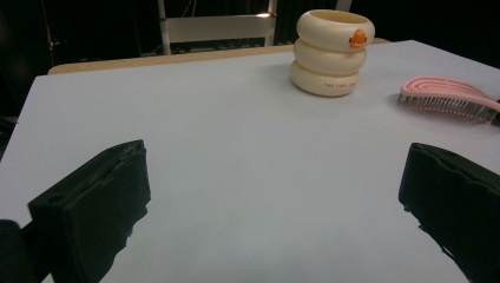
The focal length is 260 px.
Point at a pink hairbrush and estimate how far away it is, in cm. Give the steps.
Pixel: (440, 94)
Edges: (448, 113), (454, 79)
Span in pixels = √((454 - 448)² + (113 - 79)²) = 35 px
Actual span ≈ 4.8 cm
Depth = focal length × actual span / span in pixels = 260 × 4.8 / 35 = 35.7 cm
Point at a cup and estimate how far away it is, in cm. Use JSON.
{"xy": [335, 32], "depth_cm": 31.4}
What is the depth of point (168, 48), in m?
1.63
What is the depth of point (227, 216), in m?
0.20
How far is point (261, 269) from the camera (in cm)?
16.9
